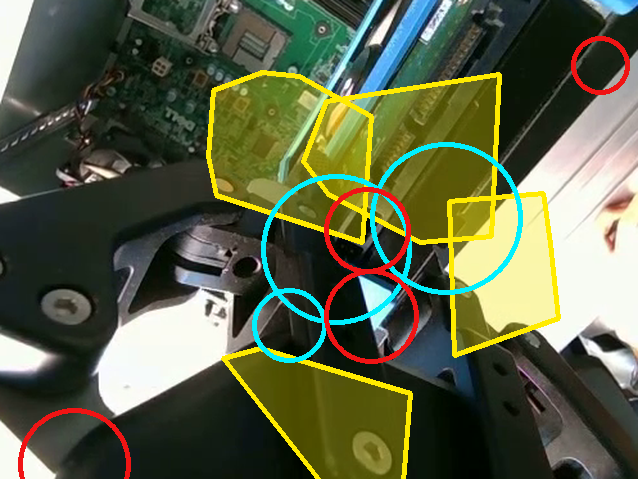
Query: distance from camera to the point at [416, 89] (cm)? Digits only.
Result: 11.8
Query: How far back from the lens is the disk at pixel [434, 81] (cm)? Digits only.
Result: 11.3
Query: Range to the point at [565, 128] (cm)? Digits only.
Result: 25.4
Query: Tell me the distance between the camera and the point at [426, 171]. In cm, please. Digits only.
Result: 12.0
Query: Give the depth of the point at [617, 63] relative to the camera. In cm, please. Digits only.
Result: 24.0
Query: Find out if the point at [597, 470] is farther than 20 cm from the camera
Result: No.
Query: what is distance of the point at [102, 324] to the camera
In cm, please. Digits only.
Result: 6.9
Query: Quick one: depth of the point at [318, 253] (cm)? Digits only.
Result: 10.4
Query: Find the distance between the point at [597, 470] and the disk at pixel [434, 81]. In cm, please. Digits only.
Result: 8.5
